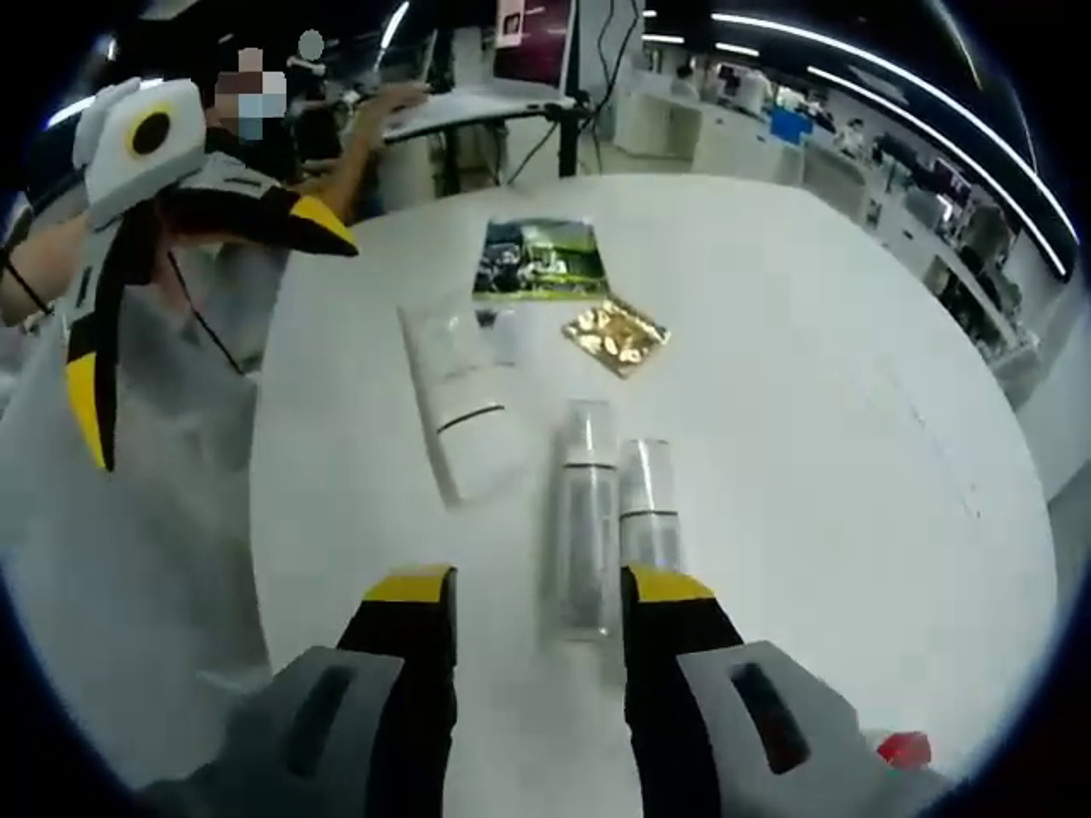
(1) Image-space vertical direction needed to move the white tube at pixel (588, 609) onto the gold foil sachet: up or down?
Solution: up
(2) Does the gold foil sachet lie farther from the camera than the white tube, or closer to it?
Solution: farther
